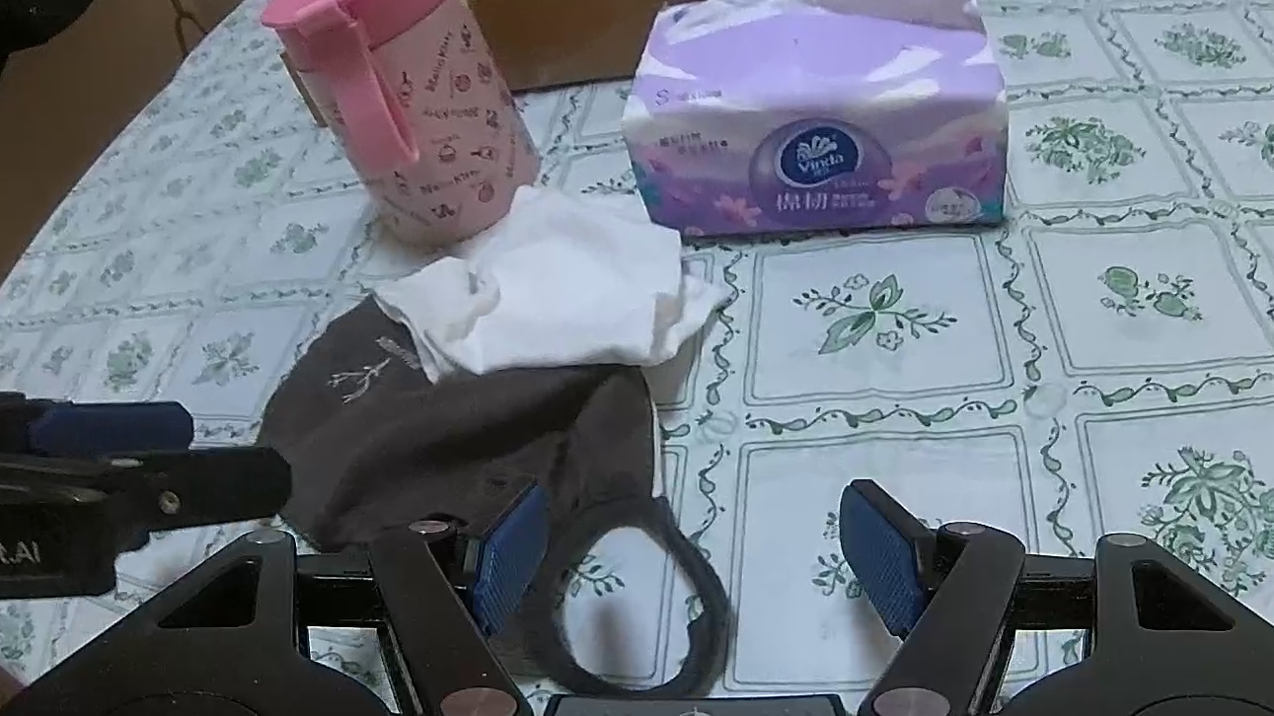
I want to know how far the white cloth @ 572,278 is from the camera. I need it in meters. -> I'd estimate 0.265 m.
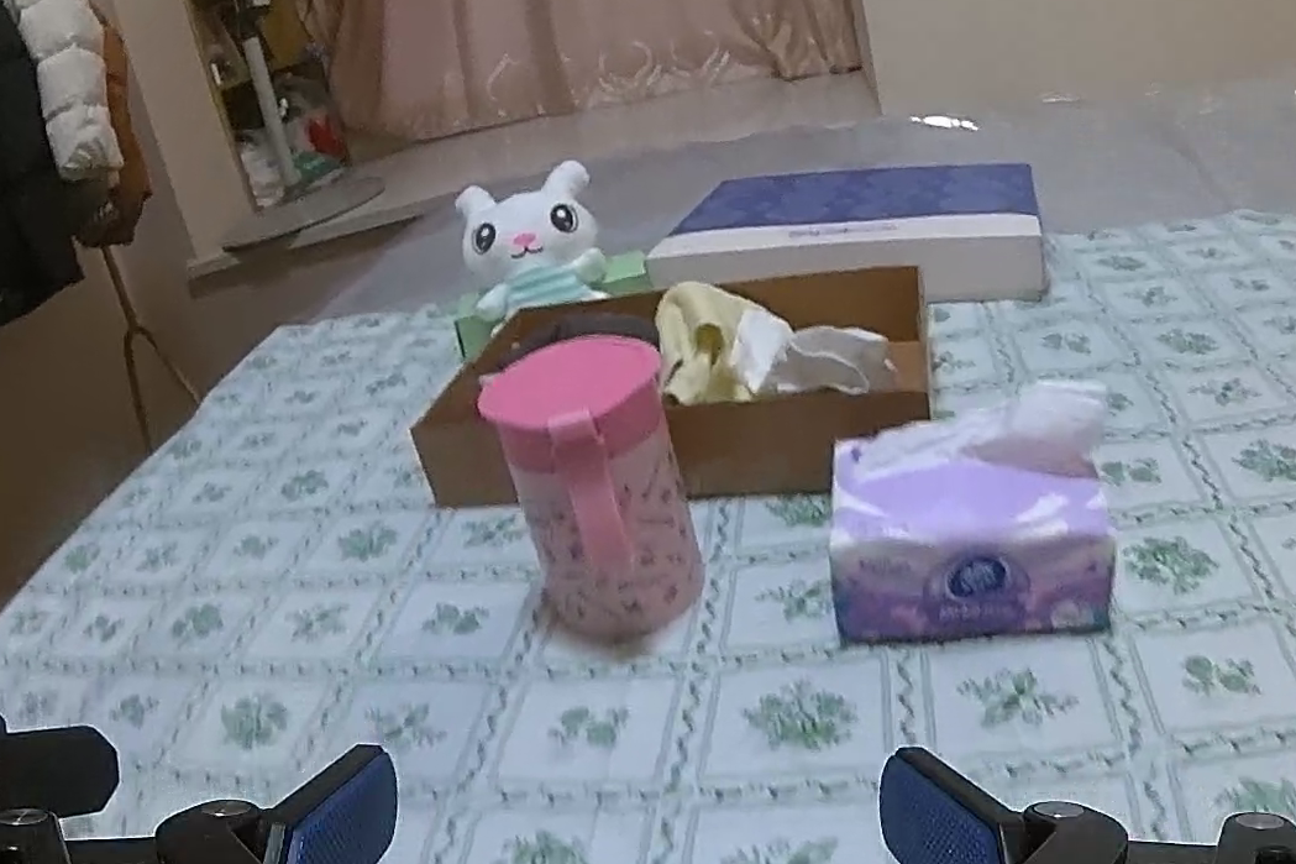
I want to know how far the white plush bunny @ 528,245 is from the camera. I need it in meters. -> I'd estimate 0.791 m.
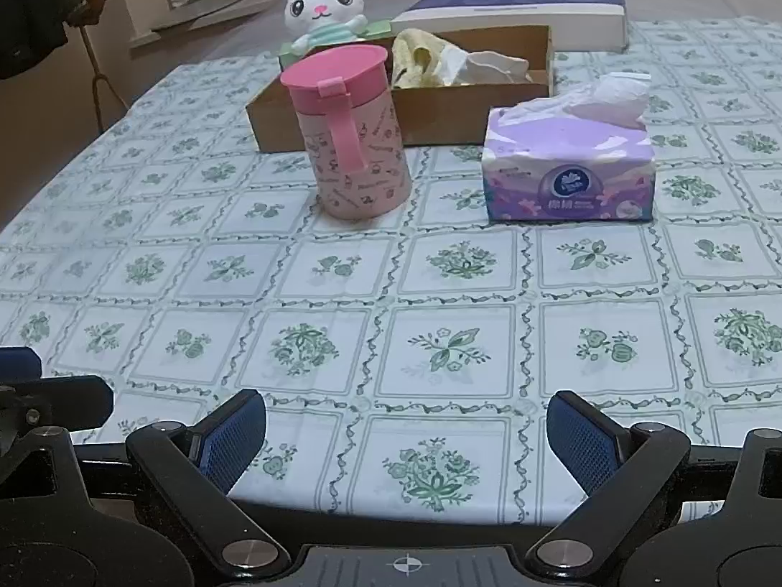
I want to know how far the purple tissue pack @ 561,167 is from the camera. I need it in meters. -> I'd estimate 0.390 m.
